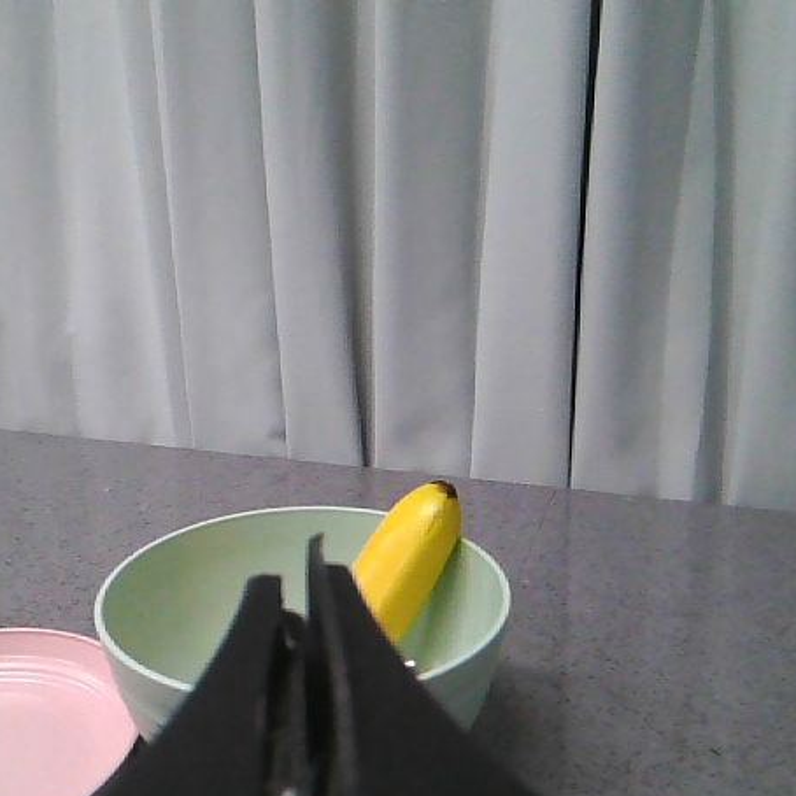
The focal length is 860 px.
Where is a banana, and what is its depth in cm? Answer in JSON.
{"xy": [402, 560], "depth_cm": 44.5}
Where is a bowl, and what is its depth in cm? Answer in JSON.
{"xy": [169, 604], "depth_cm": 46.9}
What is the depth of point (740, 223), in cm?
70.9
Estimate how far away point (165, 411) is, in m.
0.97
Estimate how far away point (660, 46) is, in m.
0.69
